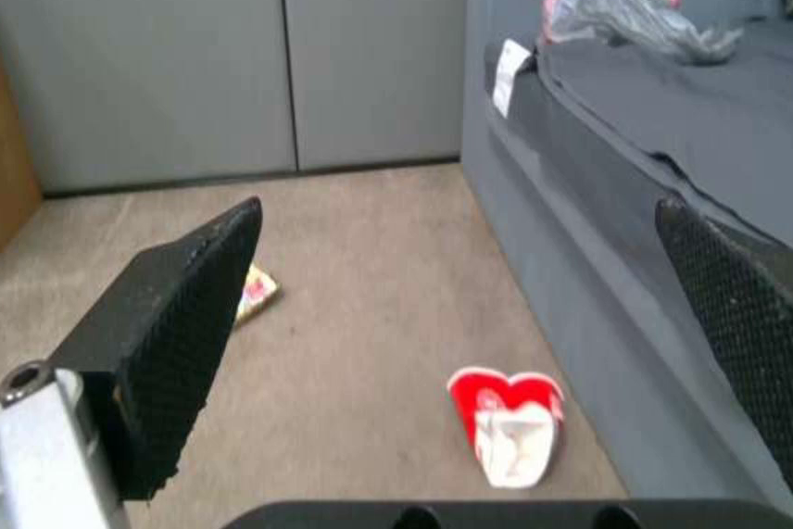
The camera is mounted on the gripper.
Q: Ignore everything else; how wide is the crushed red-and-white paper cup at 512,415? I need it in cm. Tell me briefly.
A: About 12.2 cm across.
